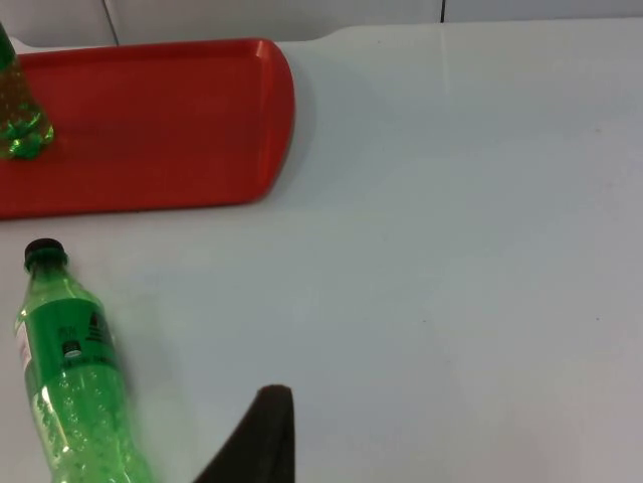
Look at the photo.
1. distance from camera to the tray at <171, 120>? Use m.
0.636
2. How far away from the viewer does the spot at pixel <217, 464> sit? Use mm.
85
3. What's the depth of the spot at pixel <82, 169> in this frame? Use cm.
59.3
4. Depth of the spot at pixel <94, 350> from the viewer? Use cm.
40.2
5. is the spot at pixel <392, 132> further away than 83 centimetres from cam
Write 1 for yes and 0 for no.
0
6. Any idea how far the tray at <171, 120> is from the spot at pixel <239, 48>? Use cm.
13.0
